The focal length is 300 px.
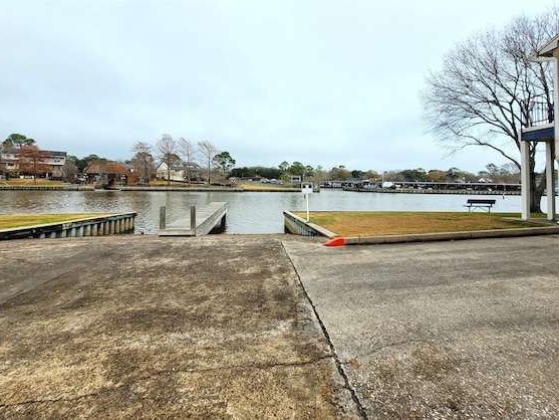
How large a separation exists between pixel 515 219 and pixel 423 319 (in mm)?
11240

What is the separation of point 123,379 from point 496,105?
763 inches

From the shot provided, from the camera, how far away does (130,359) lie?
2.36 meters

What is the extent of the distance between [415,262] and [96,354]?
473 centimetres

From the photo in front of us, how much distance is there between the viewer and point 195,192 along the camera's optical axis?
6445 cm

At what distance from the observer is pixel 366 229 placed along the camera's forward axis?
28.7 feet

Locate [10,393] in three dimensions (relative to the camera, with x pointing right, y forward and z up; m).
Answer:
(-1.69, 2.01, -1.16)

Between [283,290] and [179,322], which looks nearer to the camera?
[179,322]

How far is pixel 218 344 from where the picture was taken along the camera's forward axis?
2.56 meters

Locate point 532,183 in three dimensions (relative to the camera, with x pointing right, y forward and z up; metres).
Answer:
(13.85, 15.99, 1.45)

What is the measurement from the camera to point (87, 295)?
3800mm

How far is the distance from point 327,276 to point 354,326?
5.55 feet

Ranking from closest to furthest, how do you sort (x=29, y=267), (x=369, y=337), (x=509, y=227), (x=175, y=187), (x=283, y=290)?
(x=369, y=337) → (x=283, y=290) → (x=29, y=267) → (x=509, y=227) → (x=175, y=187)

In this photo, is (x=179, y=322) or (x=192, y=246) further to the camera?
(x=192, y=246)

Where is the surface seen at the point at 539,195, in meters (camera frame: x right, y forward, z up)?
(13.98, 15.69, 0.77)

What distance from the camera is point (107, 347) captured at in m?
2.55

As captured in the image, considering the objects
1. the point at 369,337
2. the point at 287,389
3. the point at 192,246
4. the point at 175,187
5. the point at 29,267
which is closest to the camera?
the point at 287,389

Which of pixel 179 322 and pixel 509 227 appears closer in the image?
pixel 179 322

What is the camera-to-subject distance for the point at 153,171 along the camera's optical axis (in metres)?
77.2

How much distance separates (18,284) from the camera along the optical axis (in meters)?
4.32

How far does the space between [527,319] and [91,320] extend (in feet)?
14.1

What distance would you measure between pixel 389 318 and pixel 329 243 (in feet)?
13.5

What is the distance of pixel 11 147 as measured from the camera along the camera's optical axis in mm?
74318
